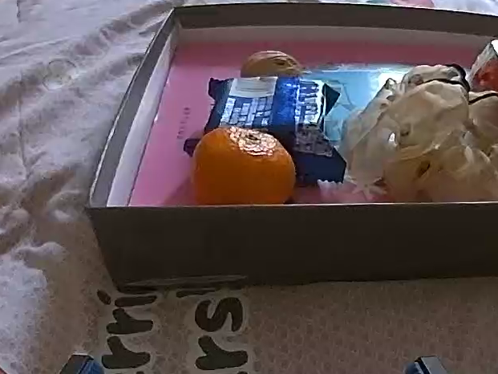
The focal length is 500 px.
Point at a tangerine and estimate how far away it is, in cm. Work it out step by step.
Position in the image: (237, 165)
Edges: (193, 165), (293, 165)
Size in the image = 293 - 193 = 100 px
Physical size ≈ 3.8 cm
Depth = focal length * physical size / size in the image = 500 * 3.8 / 100 = 19.0 cm
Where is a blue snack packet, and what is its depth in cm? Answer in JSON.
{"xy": [287, 107], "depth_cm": 21.5}
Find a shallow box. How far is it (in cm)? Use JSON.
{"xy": [162, 241], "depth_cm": 16.8}
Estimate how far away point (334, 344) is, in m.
0.158
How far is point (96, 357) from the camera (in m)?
0.152
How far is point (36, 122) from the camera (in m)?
0.260
